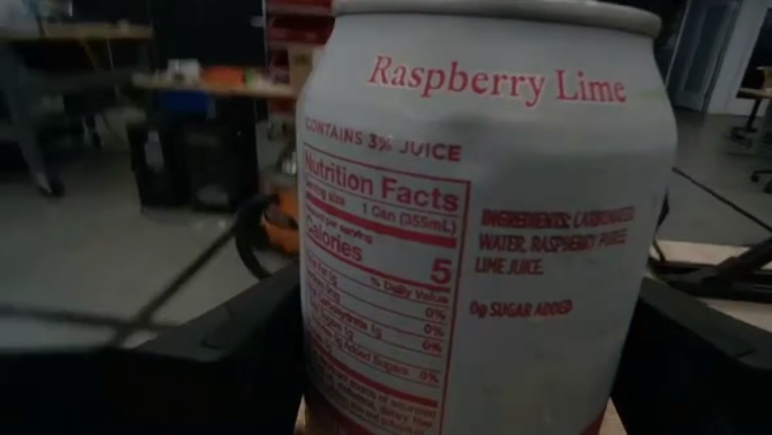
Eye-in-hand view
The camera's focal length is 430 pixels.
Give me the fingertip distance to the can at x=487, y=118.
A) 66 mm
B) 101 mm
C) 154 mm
A
